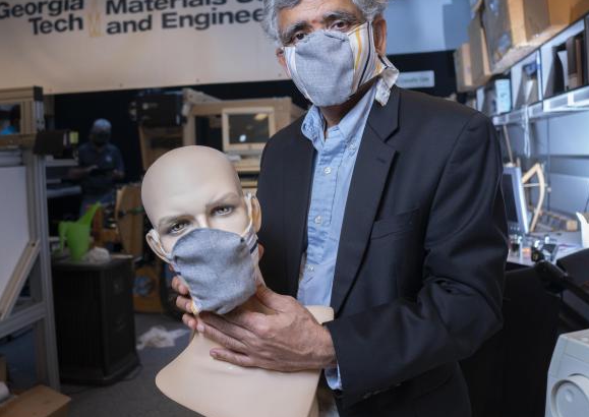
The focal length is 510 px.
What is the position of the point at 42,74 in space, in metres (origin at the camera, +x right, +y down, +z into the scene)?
(-1.90, -1.01, 3.80)

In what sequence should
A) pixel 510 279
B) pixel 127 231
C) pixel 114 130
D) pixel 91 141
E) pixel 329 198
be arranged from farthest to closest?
pixel 114 130 → pixel 91 141 → pixel 127 231 → pixel 510 279 → pixel 329 198

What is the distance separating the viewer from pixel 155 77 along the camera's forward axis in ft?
12.0

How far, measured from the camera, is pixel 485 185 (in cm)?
91

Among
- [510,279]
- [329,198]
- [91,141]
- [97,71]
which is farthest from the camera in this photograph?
[91,141]

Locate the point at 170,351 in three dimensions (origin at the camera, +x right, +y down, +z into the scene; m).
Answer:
(-0.98, 1.12, 4.06)

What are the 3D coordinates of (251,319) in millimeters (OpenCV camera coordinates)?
(-68, 176, 815)

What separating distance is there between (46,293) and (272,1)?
2488 millimetres

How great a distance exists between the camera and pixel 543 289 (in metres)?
1.94

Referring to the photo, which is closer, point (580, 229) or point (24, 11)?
point (580, 229)

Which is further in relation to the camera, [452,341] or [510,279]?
[510,279]

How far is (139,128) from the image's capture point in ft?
15.5

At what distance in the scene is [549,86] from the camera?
10.2 feet

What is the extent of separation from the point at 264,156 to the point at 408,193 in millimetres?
446

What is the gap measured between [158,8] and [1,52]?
1.30m

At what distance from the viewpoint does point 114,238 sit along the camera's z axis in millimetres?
4927

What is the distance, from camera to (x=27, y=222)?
2860 mm

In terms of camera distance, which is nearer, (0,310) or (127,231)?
(0,310)

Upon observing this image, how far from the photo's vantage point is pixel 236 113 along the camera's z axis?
419 cm

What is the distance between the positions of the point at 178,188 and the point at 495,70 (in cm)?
387

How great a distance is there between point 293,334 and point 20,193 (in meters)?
2.49

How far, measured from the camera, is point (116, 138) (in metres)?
9.05

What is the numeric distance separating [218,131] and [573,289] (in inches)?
157
